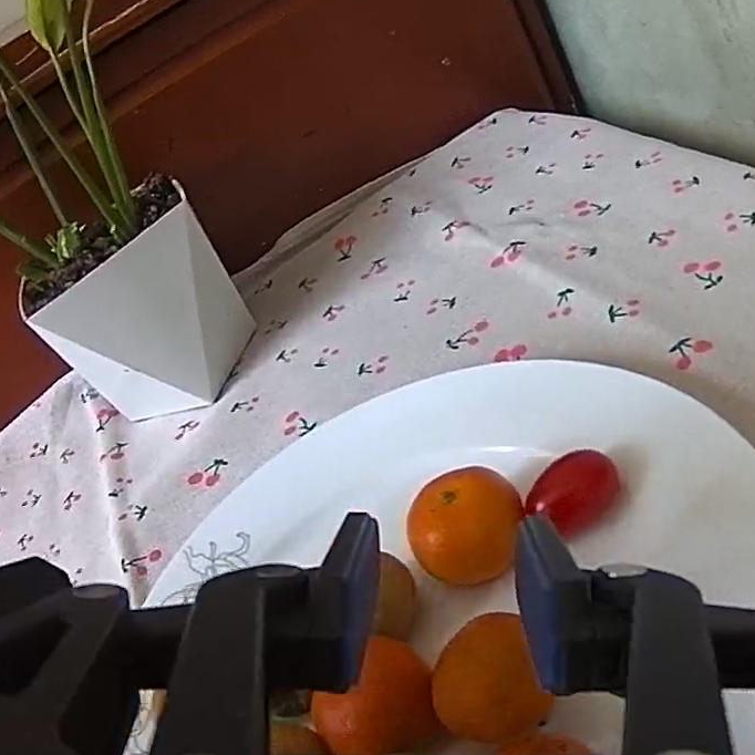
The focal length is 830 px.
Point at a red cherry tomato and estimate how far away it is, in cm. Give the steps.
Location: (575, 482)
Opposite edges: (546, 467), (606, 518)
Size in pixels = √((606 - 546)² + (518 - 467)²) = 79 px
Physical size ≈ 2.1 cm
Depth = focal length · physical size / size in pixels = 830 · 2.1 / 79 = 22.1 cm
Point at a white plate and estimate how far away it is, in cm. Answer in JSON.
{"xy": [715, 436], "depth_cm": 21.1}
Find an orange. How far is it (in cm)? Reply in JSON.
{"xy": [464, 524], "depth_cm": 21.1}
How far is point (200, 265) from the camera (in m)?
0.350
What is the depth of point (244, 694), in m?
0.068
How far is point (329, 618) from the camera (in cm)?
9.4
